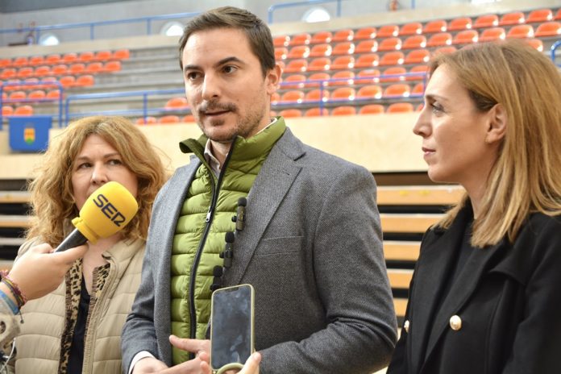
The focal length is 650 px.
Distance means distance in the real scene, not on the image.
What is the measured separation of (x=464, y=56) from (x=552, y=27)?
8.25 metres

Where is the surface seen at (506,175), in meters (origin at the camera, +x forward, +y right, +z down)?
(1.25, 0.43, -0.02)

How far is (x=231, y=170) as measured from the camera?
63.8 inches

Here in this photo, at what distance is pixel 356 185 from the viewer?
5.05 ft

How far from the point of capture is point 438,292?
1327 mm

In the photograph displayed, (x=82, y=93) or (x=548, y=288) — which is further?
(x=82, y=93)

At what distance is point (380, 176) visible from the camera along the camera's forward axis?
634 centimetres

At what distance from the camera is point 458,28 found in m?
9.50

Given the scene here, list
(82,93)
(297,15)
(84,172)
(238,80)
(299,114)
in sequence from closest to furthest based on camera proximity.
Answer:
(238,80), (84,172), (299,114), (82,93), (297,15)

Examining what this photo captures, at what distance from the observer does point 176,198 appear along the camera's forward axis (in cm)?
173

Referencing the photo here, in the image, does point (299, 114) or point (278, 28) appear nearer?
point (299, 114)

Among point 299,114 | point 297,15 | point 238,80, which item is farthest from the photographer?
point 297,15

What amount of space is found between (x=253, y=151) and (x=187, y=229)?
10.4 inches

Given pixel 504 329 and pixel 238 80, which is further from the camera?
pixel 238 80

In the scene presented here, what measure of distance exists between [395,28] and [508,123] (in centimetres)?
921

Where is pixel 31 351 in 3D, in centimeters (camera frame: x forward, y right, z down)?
(194, -74, 49)

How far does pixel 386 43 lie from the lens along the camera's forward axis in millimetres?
9758

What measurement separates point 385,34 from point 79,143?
8555 millimetres

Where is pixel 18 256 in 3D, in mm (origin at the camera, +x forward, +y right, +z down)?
(1992, -805, 214)

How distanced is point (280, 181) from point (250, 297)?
1.71ft

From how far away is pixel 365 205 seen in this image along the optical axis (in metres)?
1.53

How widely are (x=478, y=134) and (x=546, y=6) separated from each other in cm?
928

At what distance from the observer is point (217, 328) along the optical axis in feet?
3.55
